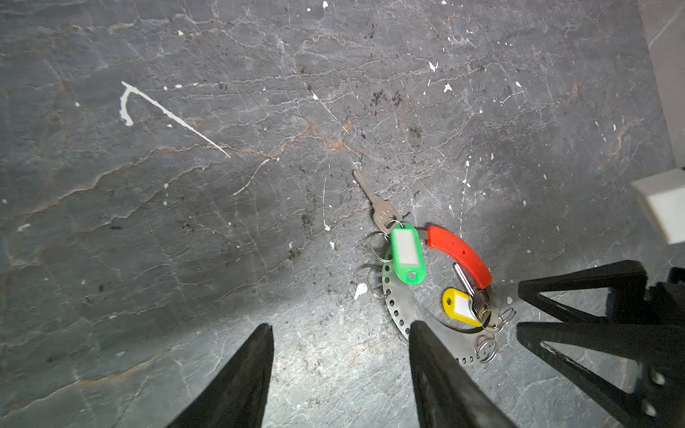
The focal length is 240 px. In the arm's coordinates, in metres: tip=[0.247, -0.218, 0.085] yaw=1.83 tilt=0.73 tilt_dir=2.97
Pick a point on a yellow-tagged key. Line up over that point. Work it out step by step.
Yellow-tagged key: pixel (455, 299)
Going straight down, the gripper lands at: (301, 303)
Gap right in the image ≈ 0.134 m
Gap up in the image ≈ -0.007 m
Image right, in the arm's axes = (cos(yaw), sin(yaw)) = (cos(1.83), sin(1.83)) = (-0.256, 0.967)
Image up, in the arm's axes = (-sin(yaw), cos(yaw)) = (-0.967, -0.256)
Move = gap right * image right + gap up * image up = 0.134 * (-0.256, 0.967) + (-0.007) * (-0.967, -0.256) = (-0.028, 0.131) m
Goal = tip + move = (0.247, -0.218) + (-0.028, 0.131) = (0.219, -0.087) m
Distance to move = sqrt((-0.028)^2 + 0.131^2) = 0.134 m
Lined up to begin with (within 0.02 m)? 0.134 >= 0.02, so no
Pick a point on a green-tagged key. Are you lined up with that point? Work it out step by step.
Green-tagged key: pixel (407, 251)
Going straight down, the gripper lands at: (301, 303)
Gap right in the image ≈ 0.077 m
Gap up in the image ≈ 0.031 m
Image right, in the arm's axes = (cos(yaw), sin(yaw)) = (cos(1.83), sin(1.83)) = (-0.256, 0.967)
Image up, in the arm's axes = (-sin(yaw), cos(yaw)) = (-0.967, -0.256)
Move = gap right * image right + gap up * image up = 0.077 * (-0.256, 0.967) + 0.031 * (-0.967, -0.256) = (-0.050, 0.067) m
Goal = tip + move = (0.247, -0.218) + (-0.050, 0.067) = (0.197, -0.151) m
Distance to move = sqrt((-0.050)^2 + 0.067^2) = 0.084 m
Lined up (within 0.02 m)? 0.084 >= 0.02, so no
